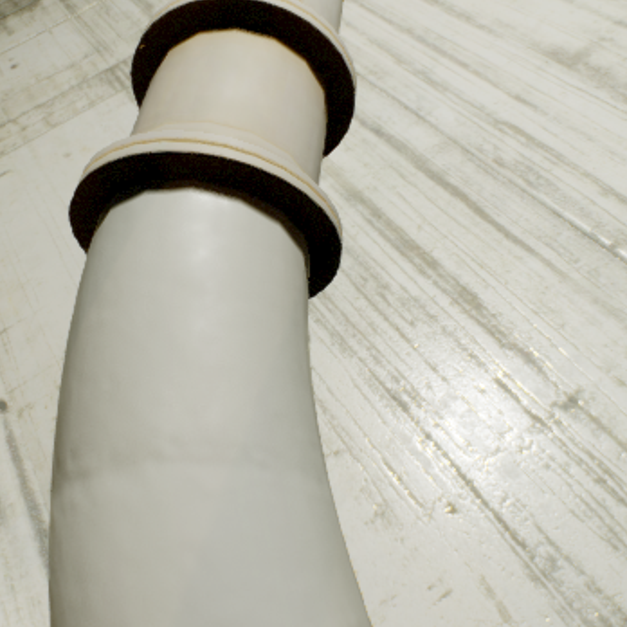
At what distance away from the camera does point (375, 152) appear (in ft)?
9.18

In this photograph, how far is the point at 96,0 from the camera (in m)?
3.84

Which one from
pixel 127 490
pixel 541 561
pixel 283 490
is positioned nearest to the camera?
pixel 127 490

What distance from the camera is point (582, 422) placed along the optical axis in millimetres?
2110

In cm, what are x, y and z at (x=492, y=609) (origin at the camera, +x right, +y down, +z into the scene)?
(49, 84, 188)

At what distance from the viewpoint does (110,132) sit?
3091 millimetres

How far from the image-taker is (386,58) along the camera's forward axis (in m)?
3.13

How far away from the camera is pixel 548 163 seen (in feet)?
8.71

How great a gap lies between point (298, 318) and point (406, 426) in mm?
1113

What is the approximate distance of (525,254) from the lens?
2.44 m

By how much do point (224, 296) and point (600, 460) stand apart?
1.54m

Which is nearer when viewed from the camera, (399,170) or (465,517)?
(465,517)

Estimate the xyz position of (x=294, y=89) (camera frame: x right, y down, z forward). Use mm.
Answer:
(-50, -551, 1357)

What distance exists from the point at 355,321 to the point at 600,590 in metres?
1.09

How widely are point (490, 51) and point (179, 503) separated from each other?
299 cm

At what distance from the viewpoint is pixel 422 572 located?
1932mm

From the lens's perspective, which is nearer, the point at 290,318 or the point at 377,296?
the point at 290,318

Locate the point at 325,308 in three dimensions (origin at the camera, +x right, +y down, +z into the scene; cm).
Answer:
(3, -3, 240)

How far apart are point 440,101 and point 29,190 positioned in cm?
223

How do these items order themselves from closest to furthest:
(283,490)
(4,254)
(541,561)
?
(283,490) < (541,561) < (4,254)

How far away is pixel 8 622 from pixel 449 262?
79.4 inches

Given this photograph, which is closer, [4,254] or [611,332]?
[611,332]

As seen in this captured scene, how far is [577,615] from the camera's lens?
1859 millimetres
